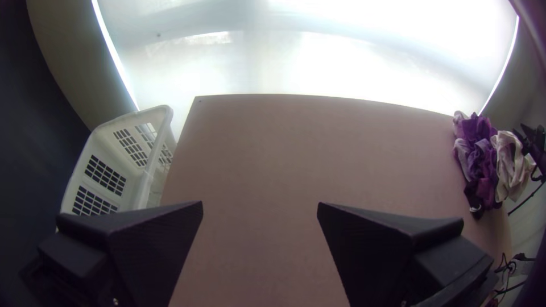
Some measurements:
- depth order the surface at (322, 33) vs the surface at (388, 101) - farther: surface at (388, 101)
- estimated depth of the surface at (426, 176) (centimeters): 37
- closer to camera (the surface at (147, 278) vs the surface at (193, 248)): surface at (147, 278)
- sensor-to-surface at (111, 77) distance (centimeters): 61
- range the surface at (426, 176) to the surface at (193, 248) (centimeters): 57
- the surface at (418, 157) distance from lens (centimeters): 40
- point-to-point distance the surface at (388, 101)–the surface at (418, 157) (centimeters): 38
